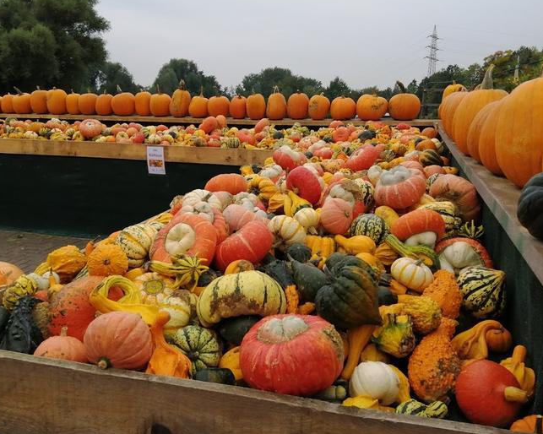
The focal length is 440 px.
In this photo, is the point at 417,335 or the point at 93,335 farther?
the point at 417,335

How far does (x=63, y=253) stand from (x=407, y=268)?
1.72 m

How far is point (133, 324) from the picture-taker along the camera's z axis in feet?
4.77

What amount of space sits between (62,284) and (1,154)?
550 centimetres

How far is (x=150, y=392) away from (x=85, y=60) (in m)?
28.0

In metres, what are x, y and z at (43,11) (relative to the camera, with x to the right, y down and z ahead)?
(-12.60, -11.36, 24.44)

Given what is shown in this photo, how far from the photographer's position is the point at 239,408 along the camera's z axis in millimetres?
1183

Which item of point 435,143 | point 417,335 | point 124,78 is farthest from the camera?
point 124,78

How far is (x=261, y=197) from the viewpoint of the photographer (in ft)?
10.4

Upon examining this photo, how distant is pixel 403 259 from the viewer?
2.04 m

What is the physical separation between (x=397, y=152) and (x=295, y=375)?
11.7ft

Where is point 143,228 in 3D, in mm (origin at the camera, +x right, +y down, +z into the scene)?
(-718, 64, 2468)

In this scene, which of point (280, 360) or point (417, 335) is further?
point (417, 335)

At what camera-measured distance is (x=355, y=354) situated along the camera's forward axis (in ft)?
5.38

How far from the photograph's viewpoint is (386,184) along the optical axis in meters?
2.76

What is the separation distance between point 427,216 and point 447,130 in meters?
2.55

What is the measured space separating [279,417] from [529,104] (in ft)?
5.42

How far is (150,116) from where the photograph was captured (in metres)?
9.15

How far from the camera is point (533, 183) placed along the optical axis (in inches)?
49.9

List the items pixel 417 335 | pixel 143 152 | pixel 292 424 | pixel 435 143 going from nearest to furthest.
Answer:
pixel 292 424 → pixel 417 335 → pixel 435 143 → pixel 143 152

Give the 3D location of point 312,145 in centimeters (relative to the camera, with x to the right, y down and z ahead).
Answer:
(49, -85, 528)

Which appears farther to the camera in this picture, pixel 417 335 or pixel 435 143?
pixel 435 143

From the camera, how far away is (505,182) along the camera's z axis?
7.07ft
